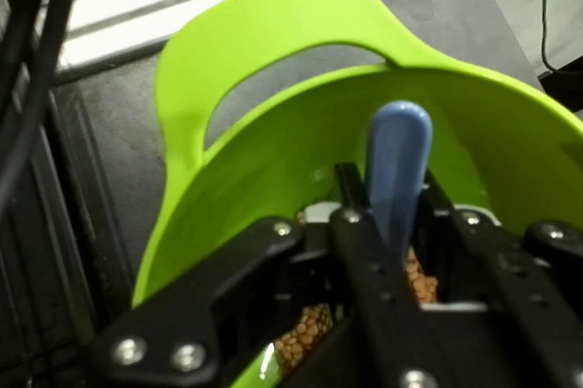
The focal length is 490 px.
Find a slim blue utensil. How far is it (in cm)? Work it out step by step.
Pixel: (401, 125)
Opposite edges: (366, 176), (422, 184)
Apparent size = √((422 − 366)² + (184 − 176)²) = 57 px
Real size ≈ 1.7 cm
Depth = focal length × real size ÷ apparent size = 490 × 1.7 ÷ 57 = 14.6 cm
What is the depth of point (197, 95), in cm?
18.3
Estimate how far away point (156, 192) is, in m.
0.256
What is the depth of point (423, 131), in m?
0.141
